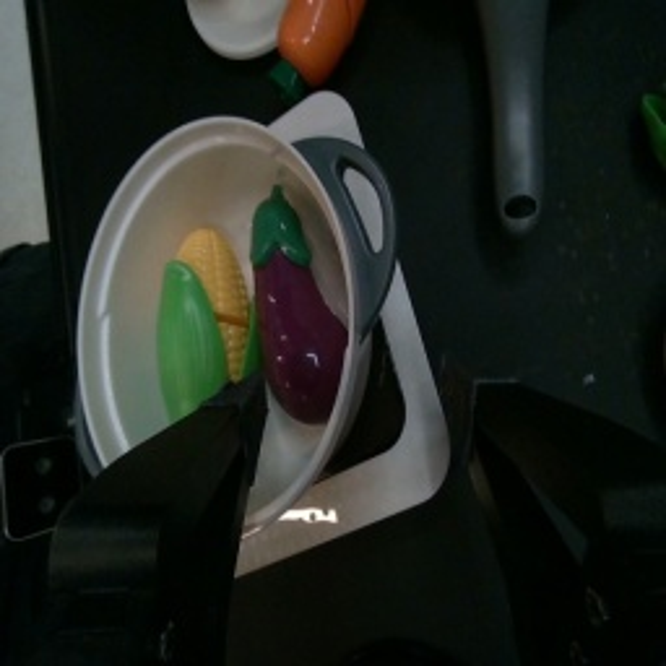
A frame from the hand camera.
How much extra distance from the camera does point (84, 113) have compared with point (422, 217)? Use millimeters. Digits only.
=> 73
What distance separates point (479, 76) from the camera? Use millimeters. Digits only.
=> 200
How far away from the viewer does point (521, 264) sit? Use millimeters. Digits only.
=> 190
If I'm looking through this camera, how far away is point (271, 29)? Use millimeters. Digits only.
=> 219
What's the range from the camera to point (511, 79)? Use millimeters. Digits only.
=> 173
